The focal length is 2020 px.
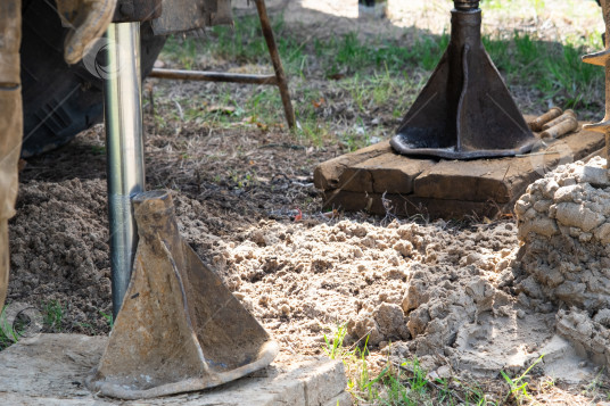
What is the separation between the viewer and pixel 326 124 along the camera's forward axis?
30.6ft

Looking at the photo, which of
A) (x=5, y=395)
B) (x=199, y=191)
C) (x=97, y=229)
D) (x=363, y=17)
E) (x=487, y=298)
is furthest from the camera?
(x=363, y=17)

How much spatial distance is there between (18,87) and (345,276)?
239cm

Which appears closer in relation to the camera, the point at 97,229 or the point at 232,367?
the point at 232,367

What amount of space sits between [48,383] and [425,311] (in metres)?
1.10

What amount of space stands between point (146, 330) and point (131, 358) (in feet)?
0.22

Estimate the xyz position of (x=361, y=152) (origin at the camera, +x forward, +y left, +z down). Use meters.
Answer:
(7.25, -0.20, -0.18)

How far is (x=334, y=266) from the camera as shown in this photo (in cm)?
594

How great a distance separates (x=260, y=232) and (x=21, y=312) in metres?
1.16

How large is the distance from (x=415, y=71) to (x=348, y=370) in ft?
20.3

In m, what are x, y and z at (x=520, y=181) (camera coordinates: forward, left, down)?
(6.58, -0.71, -0.07)

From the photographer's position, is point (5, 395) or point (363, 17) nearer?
point (5, 395)

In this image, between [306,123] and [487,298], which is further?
[306,123]

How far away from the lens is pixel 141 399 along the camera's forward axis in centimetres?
416

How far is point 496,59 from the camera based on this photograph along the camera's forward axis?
35.8 feet

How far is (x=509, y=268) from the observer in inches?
217

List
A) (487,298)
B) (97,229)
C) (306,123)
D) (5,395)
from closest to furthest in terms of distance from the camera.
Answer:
(5,395)
(487,298)
(97,229)
(306,123)

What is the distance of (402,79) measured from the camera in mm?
10591

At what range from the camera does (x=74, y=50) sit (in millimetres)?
3450

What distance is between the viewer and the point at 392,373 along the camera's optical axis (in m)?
4.75

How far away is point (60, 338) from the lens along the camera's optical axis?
4.90 m

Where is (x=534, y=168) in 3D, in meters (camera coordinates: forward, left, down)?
(6.73, -0.77, -0.11)

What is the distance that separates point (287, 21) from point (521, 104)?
3659 mm
